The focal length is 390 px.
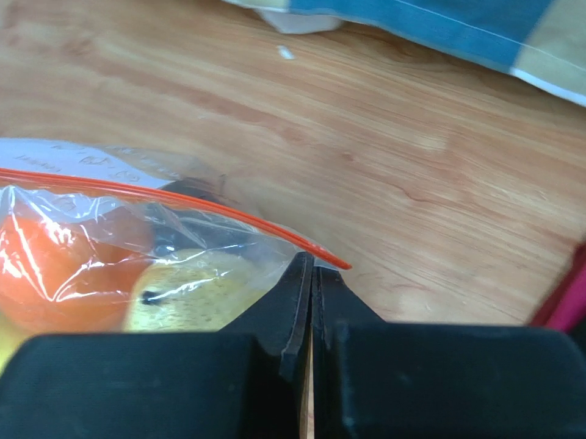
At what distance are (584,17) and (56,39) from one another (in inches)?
16.95

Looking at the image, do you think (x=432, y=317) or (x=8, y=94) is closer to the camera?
(x=432, y=317)

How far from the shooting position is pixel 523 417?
29 millimetres

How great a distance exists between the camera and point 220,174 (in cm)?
33.0

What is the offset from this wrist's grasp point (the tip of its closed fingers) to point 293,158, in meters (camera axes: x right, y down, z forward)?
(-0.006, -0.066, 0.171)

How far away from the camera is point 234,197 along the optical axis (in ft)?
1.066

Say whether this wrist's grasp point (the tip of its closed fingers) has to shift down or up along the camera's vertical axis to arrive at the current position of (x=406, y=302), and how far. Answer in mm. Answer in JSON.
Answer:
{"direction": "down", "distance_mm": 45}

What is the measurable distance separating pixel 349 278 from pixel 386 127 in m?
0.123

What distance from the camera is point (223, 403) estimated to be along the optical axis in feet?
0.106

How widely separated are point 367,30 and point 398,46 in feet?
0.098

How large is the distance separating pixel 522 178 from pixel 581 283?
0.084 m

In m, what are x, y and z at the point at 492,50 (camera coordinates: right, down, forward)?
(0.127, -0.108, 0.244)

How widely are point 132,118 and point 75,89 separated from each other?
2.70 inches

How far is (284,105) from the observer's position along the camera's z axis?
1.083 feet

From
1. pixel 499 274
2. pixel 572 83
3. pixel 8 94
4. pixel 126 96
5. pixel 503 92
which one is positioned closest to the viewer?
pixel 572 83

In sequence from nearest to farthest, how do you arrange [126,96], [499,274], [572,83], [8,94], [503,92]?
[572,83], [499,274], [503,92], [126,96], [8,94]

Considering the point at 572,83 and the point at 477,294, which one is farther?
the point at 477,294

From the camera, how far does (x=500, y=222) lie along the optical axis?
283 millimetres

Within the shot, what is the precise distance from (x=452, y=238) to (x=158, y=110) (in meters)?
0.269

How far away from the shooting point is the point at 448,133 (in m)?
0.301

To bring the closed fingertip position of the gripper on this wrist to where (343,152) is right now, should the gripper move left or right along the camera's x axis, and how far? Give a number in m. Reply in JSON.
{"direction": "right", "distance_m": 0.035}

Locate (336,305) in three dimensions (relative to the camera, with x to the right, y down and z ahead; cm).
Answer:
(1.1, 2.1, 9.4)

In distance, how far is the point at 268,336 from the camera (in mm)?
76

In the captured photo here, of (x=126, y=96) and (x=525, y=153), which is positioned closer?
(x=525, y=153)

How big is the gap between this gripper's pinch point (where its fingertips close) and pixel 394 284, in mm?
160

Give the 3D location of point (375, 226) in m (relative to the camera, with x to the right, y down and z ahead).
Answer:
(0.064, 0.005, 0.300)

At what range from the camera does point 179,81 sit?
35.2 centimetres
